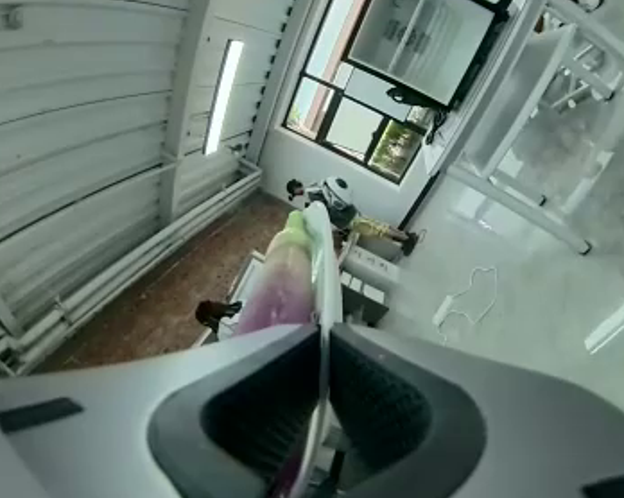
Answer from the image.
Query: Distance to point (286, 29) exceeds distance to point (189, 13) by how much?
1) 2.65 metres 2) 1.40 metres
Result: 2)
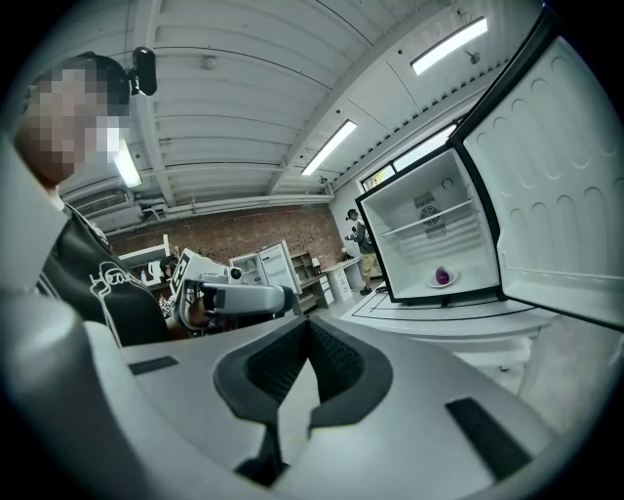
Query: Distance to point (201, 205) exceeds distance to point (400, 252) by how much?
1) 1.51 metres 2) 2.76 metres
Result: 1)
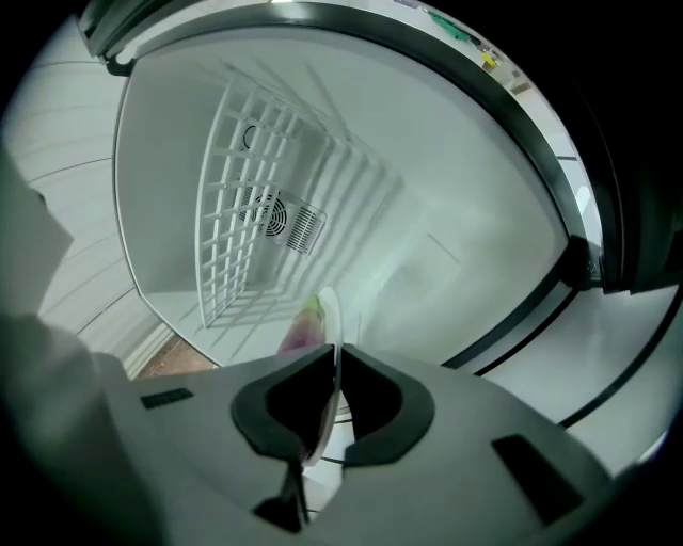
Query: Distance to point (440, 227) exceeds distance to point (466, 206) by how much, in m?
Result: 0.05 metres
